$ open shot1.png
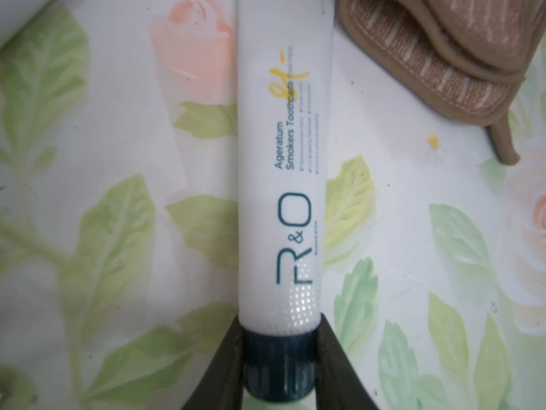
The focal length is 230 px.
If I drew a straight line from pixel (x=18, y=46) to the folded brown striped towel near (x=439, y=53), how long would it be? Approx. 0.179 m.
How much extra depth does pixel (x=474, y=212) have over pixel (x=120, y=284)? Approx. 0.035 m.
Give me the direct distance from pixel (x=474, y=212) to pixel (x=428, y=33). Approx. 0.092 m.
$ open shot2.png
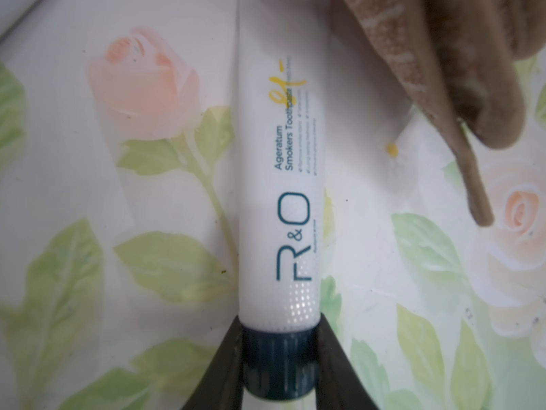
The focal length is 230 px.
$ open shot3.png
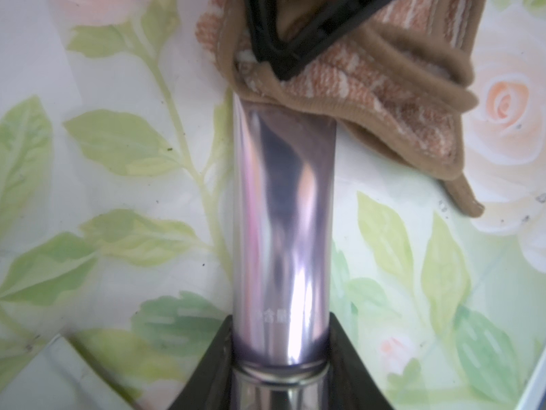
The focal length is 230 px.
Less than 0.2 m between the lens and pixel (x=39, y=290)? Yes.
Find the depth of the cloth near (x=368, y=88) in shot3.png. Approx. 0.081 m.
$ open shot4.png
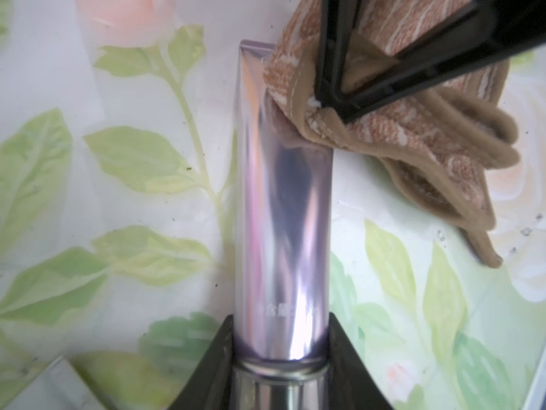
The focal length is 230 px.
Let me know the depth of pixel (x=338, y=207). Approx. 0.112 m.
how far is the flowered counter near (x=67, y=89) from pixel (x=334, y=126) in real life Approx. 0.114 m.
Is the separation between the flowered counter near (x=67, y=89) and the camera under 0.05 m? No.
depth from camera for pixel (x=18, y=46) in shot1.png Approx. 0.088 m.
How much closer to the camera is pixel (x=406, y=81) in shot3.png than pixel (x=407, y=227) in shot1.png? 0.037 m.
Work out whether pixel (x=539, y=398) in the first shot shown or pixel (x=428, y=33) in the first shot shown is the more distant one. Pixel (x=539, y=398) in the first shot shown.
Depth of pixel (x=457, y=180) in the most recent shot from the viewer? Approx. 0.098 m.
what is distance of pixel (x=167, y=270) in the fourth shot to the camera Approx. 0.097 m.
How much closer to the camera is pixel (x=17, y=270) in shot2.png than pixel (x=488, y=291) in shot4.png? 0.028 m.
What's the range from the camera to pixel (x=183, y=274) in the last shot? Approx. 0.097 m.
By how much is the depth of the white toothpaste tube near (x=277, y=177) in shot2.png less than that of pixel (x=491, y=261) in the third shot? 0.020 m.
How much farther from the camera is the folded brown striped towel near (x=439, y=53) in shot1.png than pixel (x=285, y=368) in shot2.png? 0.033 m.
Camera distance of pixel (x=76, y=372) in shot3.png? Approx. 0.091 m.
